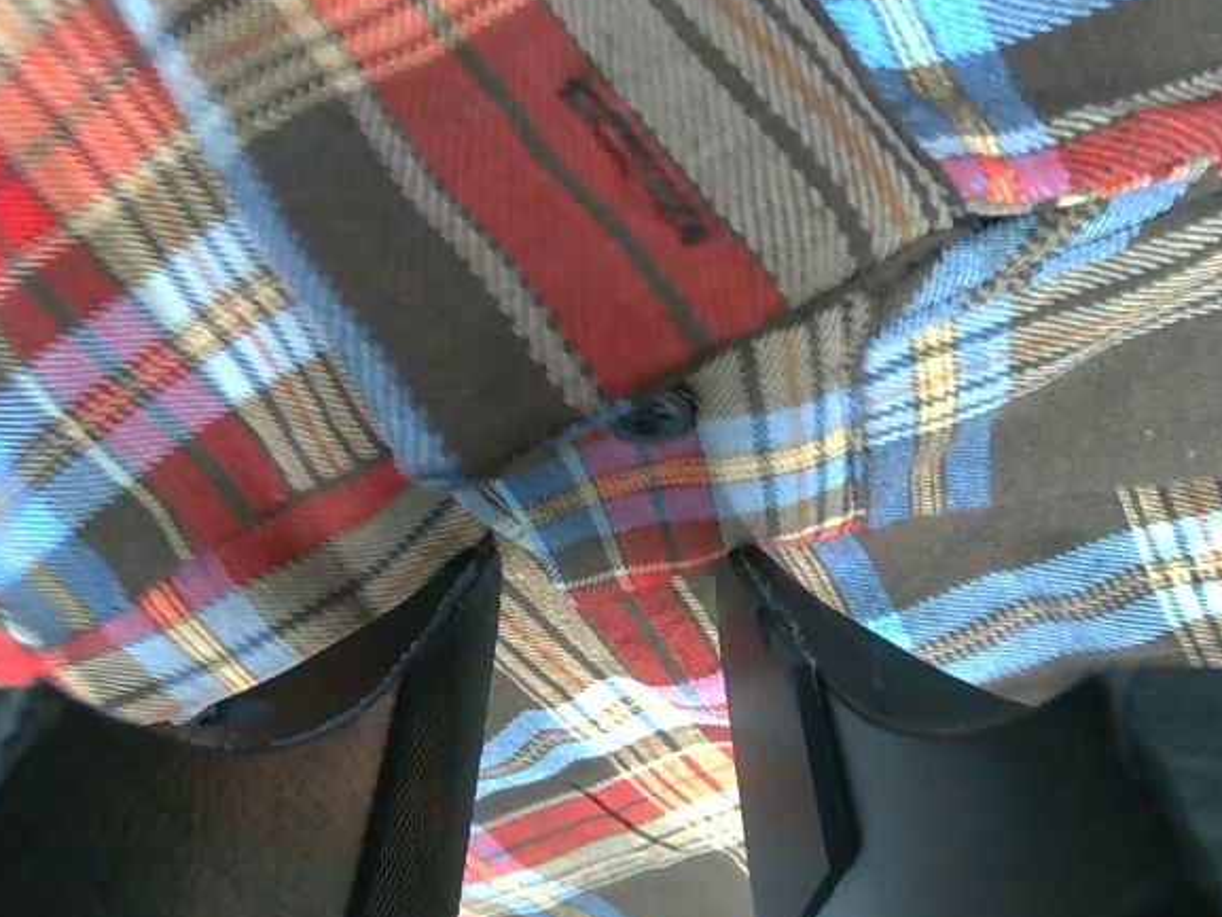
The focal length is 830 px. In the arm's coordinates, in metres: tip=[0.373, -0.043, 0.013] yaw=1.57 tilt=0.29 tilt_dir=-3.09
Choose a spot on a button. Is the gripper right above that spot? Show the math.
Button: at (653, 411)
Where the gripper would land: (614, 547)
Offset right in the picture ≈ 0.006 m
Offset up in the picture ≈ 0.036 m
Picture right, in the arm's axes = (cos(yaw), sin(yaw)) = (cos(1.57), sin(1.57)) = (0.001, 1.000)
Picture up, in the arm's axes = (-sin(yaw), cos(yaw)) = (-1.000, 0.001)
Move = offset right · picture right + offset up · picture up = 0.006 · (0.001, 1.000) + 0.036 · (-1.000, 0.001) = (-0.036, 0.006) m
New position = tip + move = (0.373, -0.043) + (-0.036, 0.006) = (0.337, -0.037) m
Distance to move = √((-0.036)² + 0.006²) = 0.036 m
Lined up (within 0.02 m)? 0.036 ≥ 0.02, so no
